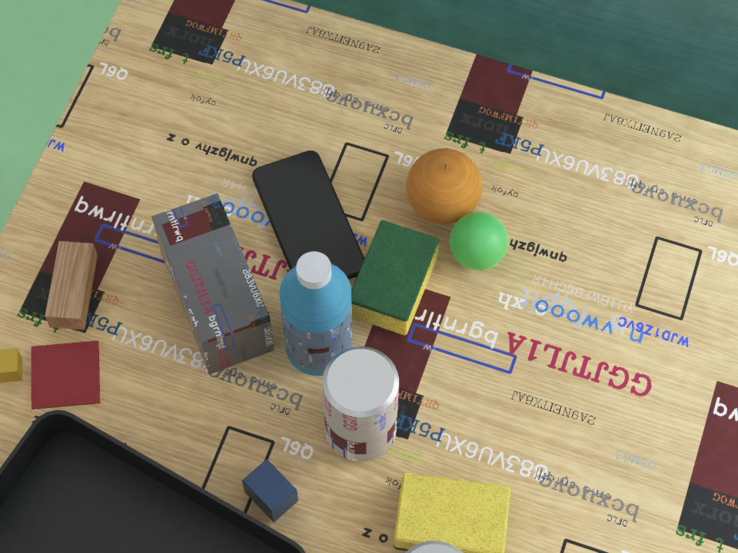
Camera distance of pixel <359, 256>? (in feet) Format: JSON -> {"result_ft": 4.9}
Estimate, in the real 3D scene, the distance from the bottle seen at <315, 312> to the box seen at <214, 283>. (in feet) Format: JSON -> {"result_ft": 0.4}
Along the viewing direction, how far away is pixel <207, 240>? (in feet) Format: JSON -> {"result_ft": 4.7}
